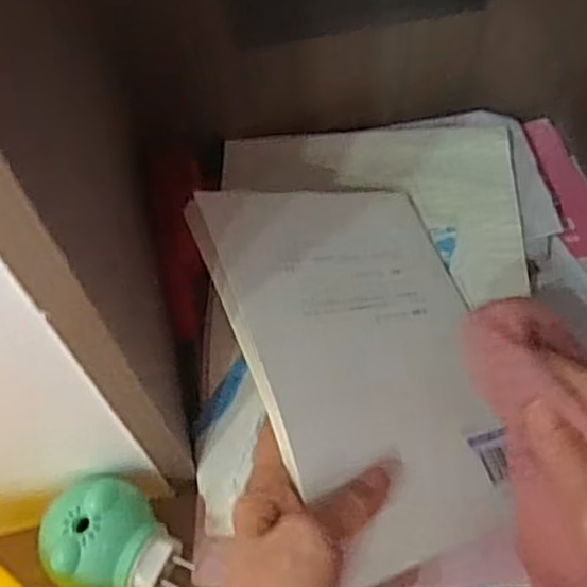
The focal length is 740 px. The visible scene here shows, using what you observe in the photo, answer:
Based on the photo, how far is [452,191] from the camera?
511mm

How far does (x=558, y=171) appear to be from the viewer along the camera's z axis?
568mm

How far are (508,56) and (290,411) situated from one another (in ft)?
1.101

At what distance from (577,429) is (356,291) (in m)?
0.154

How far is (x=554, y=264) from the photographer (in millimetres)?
515

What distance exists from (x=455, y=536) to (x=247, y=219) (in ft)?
0.707

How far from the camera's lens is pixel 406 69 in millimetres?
535

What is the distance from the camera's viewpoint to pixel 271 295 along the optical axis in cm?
39.6

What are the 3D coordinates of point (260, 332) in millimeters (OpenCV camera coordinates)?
(-16, 19, 377)

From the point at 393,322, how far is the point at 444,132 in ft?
0.592

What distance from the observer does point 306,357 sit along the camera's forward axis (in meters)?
0.384

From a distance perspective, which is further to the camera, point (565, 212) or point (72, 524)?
point (565, 212)

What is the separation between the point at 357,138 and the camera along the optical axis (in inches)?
21.25

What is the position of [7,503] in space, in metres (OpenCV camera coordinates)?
(-0.164, 0.120, 0.453)

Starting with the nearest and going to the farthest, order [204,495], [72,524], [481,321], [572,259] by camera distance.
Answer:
[481,321] < [72,524] < [204,495] < [572,259]

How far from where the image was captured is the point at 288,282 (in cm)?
40.7

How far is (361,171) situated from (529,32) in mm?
161

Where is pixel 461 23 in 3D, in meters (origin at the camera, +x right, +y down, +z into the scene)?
(0.119, -0.192, 0.506)

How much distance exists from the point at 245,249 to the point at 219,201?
0.101 ft

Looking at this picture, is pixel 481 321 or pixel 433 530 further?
pixel 433 530

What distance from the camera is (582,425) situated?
316 mm

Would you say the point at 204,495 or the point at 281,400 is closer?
the point at 281,400

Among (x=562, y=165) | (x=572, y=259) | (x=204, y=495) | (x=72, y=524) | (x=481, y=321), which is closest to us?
(x=481, y=321)
